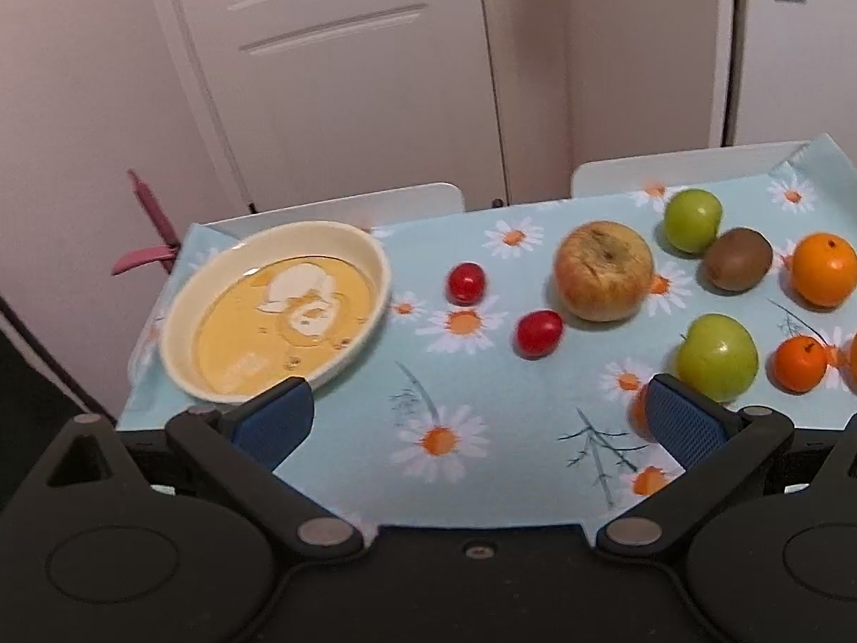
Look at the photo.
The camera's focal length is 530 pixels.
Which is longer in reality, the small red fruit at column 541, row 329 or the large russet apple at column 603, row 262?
large russet apple
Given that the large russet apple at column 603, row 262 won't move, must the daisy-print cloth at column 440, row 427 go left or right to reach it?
right
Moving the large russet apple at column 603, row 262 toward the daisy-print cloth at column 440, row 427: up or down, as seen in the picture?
down
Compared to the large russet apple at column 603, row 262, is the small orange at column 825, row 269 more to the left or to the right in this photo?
right
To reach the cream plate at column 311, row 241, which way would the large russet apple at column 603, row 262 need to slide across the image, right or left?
left
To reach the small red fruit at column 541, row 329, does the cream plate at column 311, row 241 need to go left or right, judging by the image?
right
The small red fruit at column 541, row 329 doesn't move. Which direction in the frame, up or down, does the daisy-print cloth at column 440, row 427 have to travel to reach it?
up
